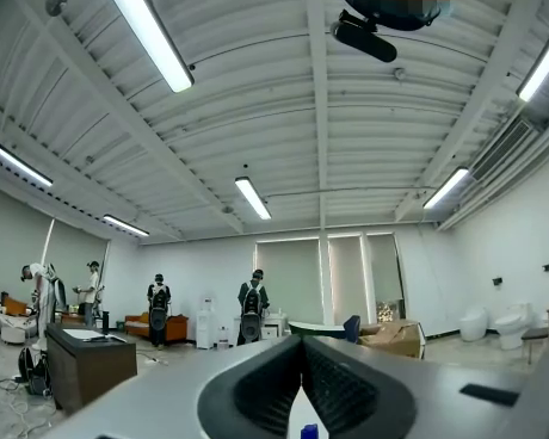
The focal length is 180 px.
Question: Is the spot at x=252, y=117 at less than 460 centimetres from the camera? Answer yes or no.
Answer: Yes.

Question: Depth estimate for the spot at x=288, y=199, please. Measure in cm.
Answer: About 343.0 centimetres.

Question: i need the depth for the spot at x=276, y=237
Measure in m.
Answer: About 4.543 metres.

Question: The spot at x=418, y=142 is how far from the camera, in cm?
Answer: About 190.4 centimetres.

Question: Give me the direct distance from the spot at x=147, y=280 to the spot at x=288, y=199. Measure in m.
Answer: About 4.916 metres.

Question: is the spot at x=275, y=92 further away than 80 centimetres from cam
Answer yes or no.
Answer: Yes.

